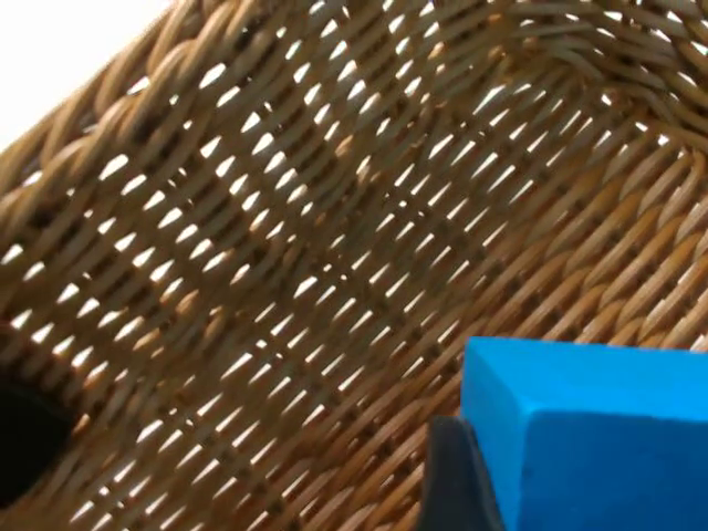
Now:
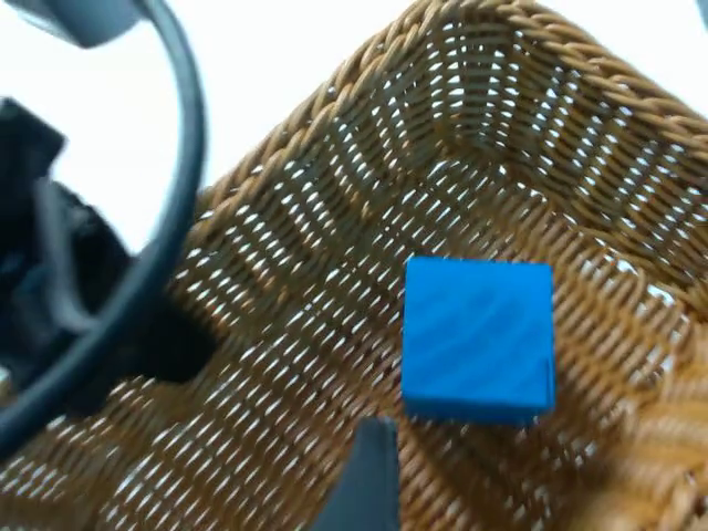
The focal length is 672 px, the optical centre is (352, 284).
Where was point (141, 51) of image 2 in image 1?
out of view
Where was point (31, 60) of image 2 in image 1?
out of view
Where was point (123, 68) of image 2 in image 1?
out of view
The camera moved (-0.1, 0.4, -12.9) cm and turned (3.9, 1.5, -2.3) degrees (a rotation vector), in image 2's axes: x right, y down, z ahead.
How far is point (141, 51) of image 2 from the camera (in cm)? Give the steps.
Same point in image 1: out of view, so can't triangulate
Estimated depth: about 53.9 cm
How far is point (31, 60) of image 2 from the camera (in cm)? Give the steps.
Same point in image 1: out of view, so can't triangulate
Estimated depth: about 53.9 cm
